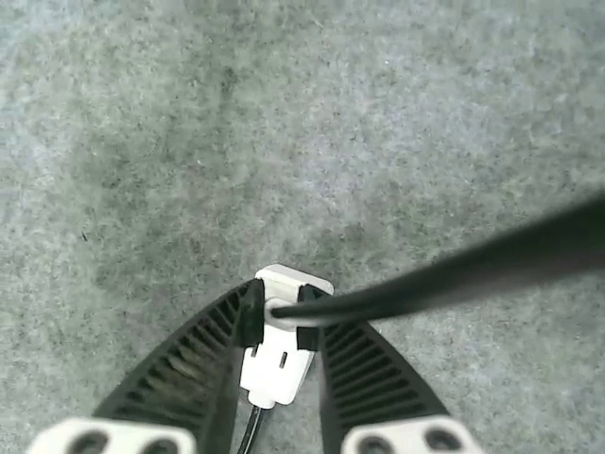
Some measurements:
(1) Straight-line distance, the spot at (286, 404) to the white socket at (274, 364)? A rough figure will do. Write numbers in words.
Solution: Three centimetres.
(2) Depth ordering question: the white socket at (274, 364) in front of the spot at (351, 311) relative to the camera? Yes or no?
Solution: No.
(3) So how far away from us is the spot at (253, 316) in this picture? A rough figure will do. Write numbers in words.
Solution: Eleven centimetres.
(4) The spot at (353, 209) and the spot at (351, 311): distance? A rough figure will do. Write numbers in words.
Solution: Eight centimetres.
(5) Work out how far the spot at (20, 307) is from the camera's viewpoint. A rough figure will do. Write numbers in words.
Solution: Twenty centimetres.
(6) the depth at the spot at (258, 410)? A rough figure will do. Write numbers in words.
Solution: Nineteen centimetres.
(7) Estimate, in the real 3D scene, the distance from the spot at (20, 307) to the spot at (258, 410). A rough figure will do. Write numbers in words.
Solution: Thirteen centimetres.
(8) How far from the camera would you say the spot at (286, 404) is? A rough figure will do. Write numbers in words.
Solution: Eighteen centimetres.
